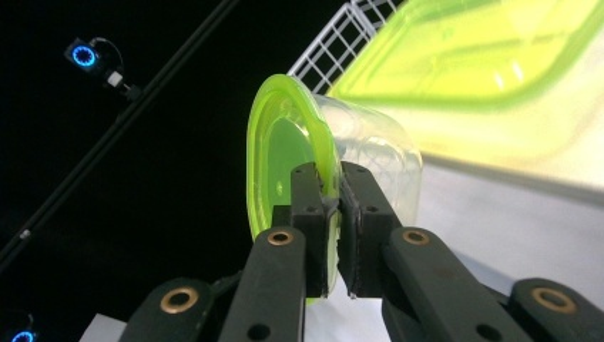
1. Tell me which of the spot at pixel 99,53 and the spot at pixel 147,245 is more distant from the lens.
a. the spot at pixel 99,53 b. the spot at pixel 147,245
b
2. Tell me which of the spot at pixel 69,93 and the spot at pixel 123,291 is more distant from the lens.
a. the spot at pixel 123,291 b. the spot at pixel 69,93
a
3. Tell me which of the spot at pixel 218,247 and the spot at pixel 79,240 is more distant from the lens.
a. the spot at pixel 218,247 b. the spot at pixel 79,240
a
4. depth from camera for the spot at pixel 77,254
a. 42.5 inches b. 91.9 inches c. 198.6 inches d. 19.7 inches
a
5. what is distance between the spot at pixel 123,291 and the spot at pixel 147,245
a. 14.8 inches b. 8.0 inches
b
